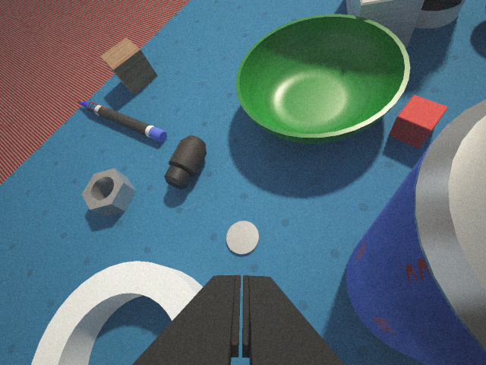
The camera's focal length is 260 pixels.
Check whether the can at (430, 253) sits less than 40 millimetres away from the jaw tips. No.
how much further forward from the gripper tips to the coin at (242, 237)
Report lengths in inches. 2.9 inches.
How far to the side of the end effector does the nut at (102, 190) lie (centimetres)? Left by 11.8 centimetres.
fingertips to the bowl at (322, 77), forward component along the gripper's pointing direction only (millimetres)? 142 millimetres.
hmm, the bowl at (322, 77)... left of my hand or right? Right.
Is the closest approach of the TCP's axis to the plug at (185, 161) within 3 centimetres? No.
